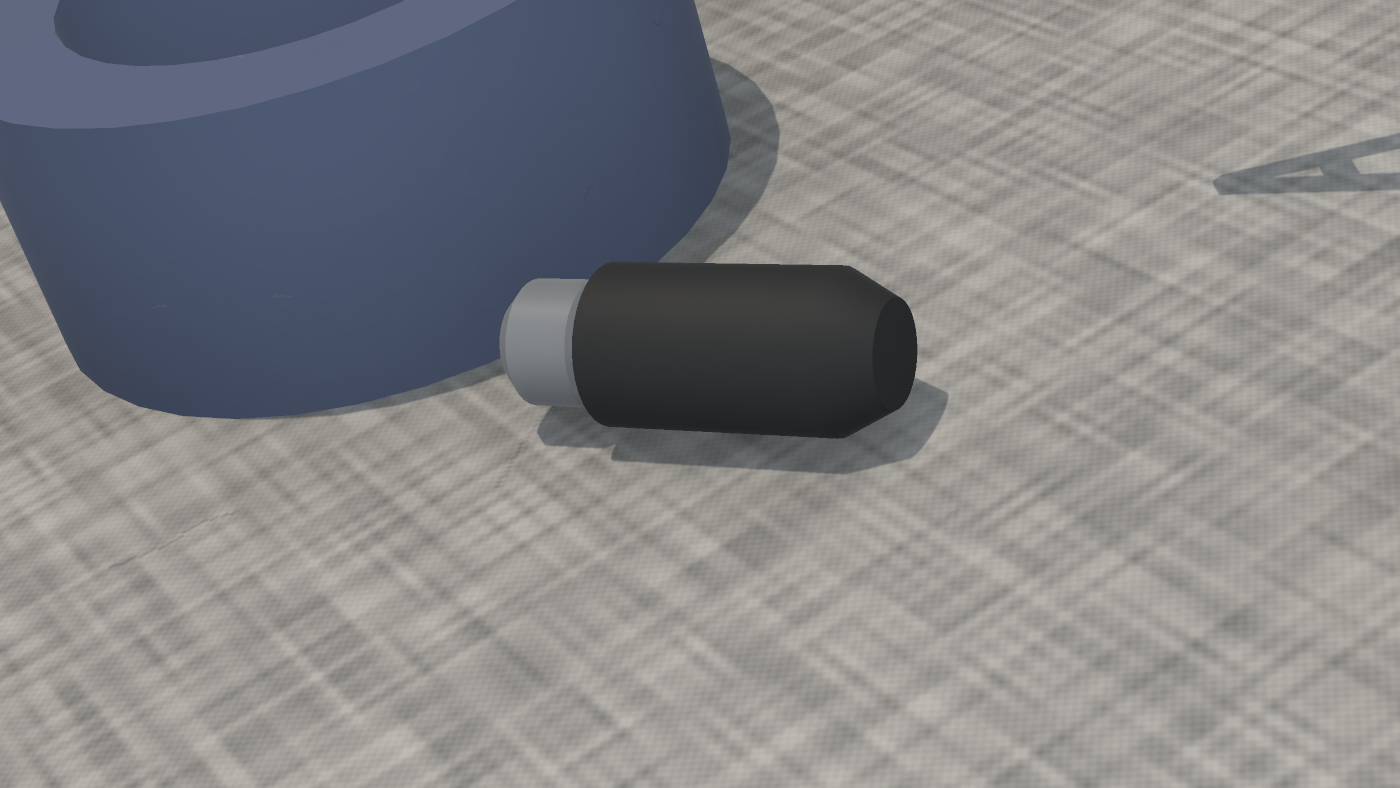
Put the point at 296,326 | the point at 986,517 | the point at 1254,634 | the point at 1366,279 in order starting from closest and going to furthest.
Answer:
1. the point at 1254,634
2. the point at 986,517
3. the point at 1366,279
4. the point at 296,326

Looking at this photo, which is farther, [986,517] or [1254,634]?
[986,517]

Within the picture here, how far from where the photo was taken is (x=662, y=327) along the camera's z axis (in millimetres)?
305

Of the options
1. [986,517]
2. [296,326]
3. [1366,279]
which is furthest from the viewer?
[296,326]

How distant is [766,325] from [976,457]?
0.099 ft

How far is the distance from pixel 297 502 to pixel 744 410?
6.6cm

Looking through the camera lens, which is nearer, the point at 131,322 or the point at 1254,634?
the point at 1254,634

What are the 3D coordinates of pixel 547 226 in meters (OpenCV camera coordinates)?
(-0.021, -0.023, 0.342)

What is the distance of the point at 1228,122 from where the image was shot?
35.0 cm

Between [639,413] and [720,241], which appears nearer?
[639,413]

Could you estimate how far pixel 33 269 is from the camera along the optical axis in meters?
0.365

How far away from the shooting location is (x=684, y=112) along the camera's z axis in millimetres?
360

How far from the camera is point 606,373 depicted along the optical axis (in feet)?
1.013

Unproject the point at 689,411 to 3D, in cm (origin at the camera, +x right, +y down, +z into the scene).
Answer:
(-0.1, 0.2, 30.7)

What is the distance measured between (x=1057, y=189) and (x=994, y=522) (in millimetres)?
76

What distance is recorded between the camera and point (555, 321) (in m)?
0.315

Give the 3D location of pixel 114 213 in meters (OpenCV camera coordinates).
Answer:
(-0.080, -0.025, 0.335)

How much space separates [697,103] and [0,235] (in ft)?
0.442

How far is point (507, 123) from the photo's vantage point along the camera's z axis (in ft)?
1.090

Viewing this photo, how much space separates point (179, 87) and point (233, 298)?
3.0 centimetres

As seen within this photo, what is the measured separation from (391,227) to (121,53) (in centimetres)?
8.2

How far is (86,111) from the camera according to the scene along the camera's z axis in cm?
33.2

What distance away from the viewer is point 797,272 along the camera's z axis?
302 mm
